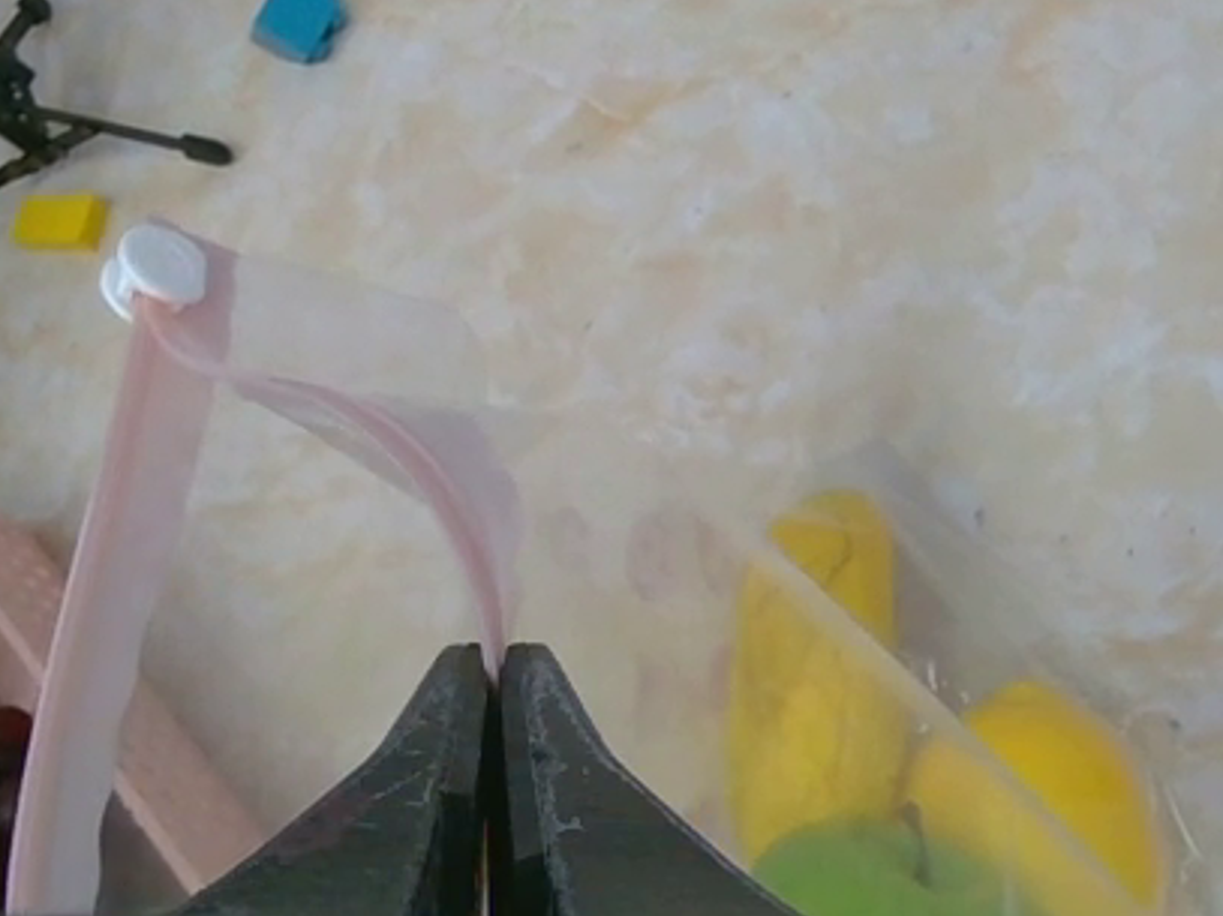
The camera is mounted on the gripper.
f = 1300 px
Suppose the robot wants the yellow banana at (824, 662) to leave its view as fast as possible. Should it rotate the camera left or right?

left

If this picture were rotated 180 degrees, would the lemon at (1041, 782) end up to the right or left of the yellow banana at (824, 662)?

left

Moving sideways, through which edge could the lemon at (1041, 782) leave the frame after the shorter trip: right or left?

right

